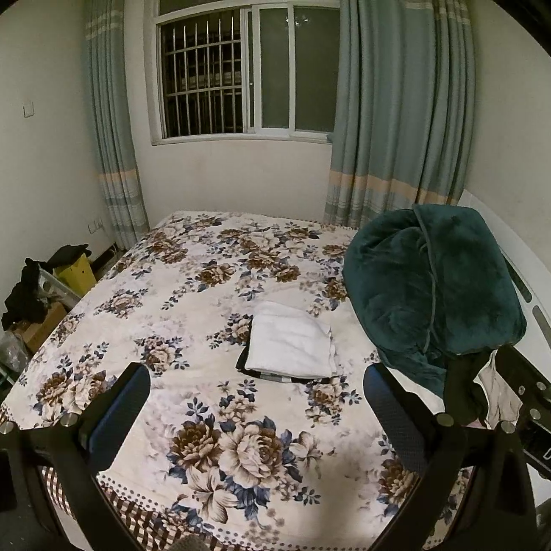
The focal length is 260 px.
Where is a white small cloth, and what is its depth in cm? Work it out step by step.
Pixel: (290, 343)
Edges: (250, 334), (334, 347)
Size in pixels = sqrt((334 - 250)^2 + (347 - 334)^2) = 85 px
True size ≈ 25.8 cm
Depth = focal length * true size / size in pixels = 260 * 25.8 / 85 = 78.9 cm
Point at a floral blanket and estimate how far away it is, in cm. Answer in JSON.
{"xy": [233, 460], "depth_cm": 57.9}
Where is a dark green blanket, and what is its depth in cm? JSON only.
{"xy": [431, 291], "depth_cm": 80.5}
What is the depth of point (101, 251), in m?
2.137
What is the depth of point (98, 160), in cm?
172.1
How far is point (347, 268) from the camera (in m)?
1.012
